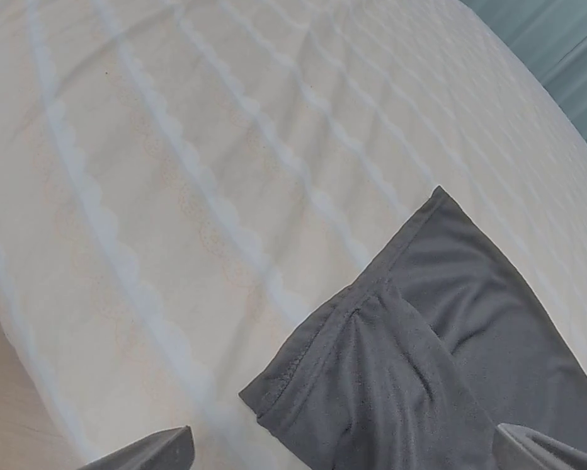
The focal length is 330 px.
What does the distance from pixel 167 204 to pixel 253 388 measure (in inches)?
5.21

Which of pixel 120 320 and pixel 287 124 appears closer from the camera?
pixel 120 320

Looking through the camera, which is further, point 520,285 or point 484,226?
point 484,226

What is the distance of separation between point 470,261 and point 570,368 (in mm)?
197

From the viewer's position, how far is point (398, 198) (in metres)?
0.305

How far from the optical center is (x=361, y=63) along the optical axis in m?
0.411

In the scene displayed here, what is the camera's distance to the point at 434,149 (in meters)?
0.375

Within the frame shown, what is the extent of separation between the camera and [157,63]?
0.282m

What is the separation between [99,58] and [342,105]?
0.243 meters

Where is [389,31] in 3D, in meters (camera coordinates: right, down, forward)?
(0.159, -0.367, 0.523)

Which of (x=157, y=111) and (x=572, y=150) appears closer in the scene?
(x=157, y=111)

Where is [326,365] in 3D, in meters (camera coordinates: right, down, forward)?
(0.019, 0.081, 0.192)

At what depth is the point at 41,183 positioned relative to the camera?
0.649ft

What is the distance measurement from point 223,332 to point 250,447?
0.225 ft

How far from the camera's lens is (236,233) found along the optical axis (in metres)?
0.228

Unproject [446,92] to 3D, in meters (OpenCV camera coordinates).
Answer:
(0.242, -0.238, 0.481)

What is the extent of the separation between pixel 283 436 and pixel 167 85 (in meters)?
0.286

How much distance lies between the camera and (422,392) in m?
0.204

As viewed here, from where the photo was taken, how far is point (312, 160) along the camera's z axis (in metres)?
0.287

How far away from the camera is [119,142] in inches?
9.07

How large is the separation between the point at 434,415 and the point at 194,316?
179 mm

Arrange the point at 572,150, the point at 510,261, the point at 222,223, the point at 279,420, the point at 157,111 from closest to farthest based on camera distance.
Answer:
the point at 279,420, the point at 222,223, the point at 157,111, the point at 510,261, the point at 572,150

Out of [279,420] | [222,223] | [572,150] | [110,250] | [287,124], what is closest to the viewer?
[279,420]
